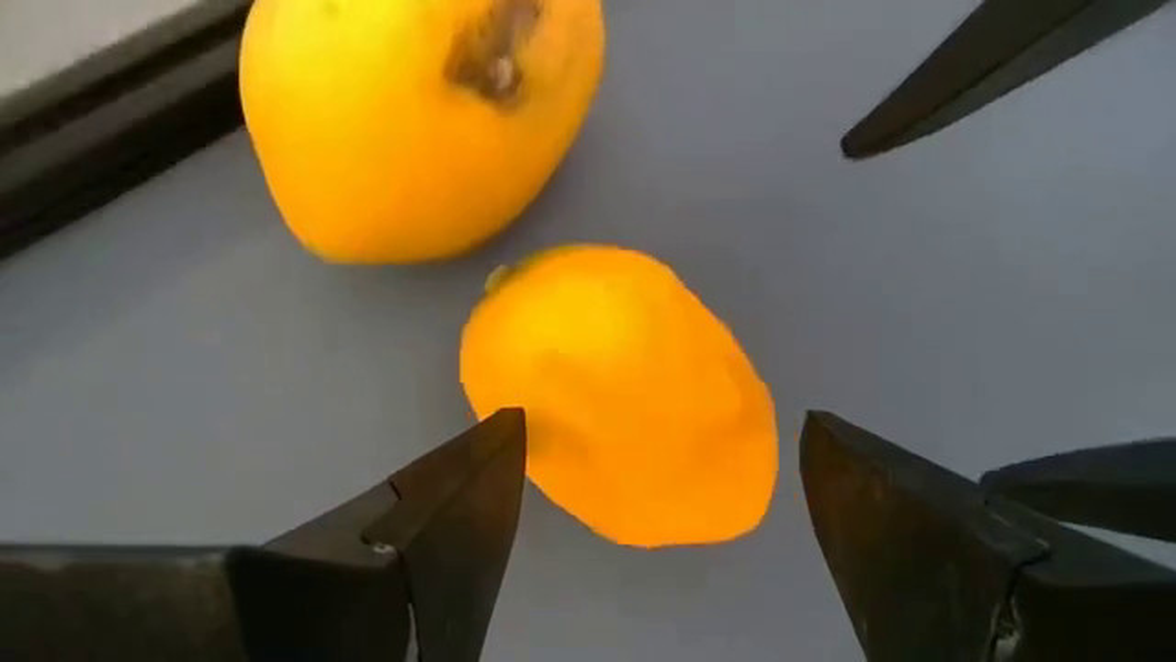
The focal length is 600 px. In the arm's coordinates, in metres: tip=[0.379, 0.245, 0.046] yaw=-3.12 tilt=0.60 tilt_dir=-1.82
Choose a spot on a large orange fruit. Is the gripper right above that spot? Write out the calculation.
Large orange fruit: pixel (598, 348)
Going straight down, the gripper lands at: (646, 441)
Offset right in the image ≈ -0.010 m
Offset up in the image ≈ 0.017 m
Image right, in the arm's axes = (cos(yaw), sin(yaw)) = (cos(-3.12), sin(-3.12)) = (-1.000, -0.022)
Image up, in the arm's axes = (-sin(yaw), cos(yaw)) = (0.022, -1.000)
Move = offset right × image right + offset up × image up = -0.010 × (-1.000, -0.022) + 0.017 × (0.022, -1.000) = (0.010, -0.017) m
Target = tip + move = (0.379, 0.245) + (0.010, -0.017) = (0.389, 0.228) m
Length of the move = √(0.010² + (-0.017)²) = 0.01972 m
Lined up (within 0.02 m)? 0.01972 < 0.02, so yes
